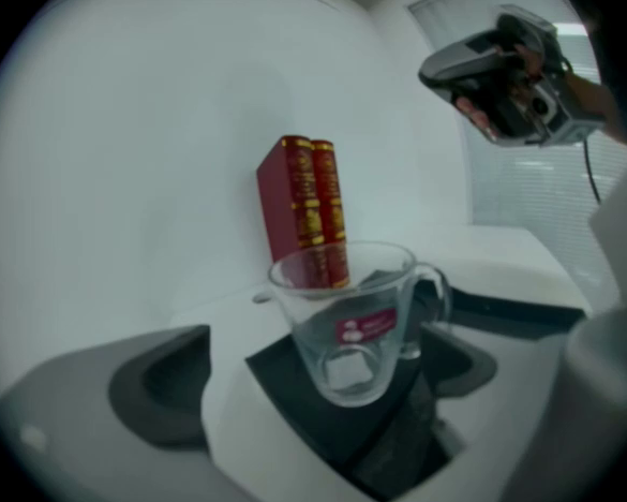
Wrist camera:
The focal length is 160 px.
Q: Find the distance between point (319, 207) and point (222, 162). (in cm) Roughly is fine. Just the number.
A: 25
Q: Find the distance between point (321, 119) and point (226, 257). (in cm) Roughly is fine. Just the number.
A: 48
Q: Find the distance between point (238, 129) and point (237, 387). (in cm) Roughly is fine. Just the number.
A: 47
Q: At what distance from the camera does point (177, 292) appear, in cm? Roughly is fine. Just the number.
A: 29
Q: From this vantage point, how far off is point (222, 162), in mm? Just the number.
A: 304
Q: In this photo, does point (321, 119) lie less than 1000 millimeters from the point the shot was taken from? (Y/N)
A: Y
